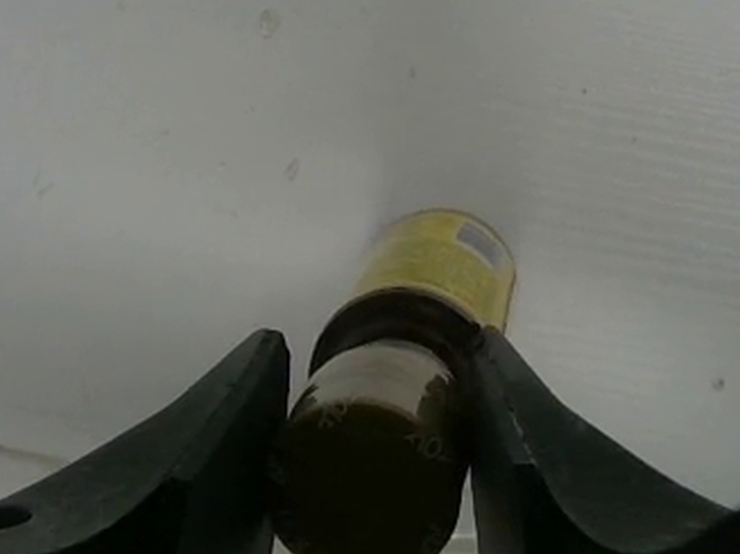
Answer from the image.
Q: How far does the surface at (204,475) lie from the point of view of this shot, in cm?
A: It's roughly 9.3 cm from the lens.
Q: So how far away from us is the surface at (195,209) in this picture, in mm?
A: Around 289 mm.
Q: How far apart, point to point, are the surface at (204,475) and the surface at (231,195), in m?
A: About 0.201 m.
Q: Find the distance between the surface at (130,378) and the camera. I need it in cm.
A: 30.6 cm, roughly.
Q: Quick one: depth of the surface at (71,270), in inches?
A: 11.9 in or so.
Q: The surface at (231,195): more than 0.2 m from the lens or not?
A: Yes.
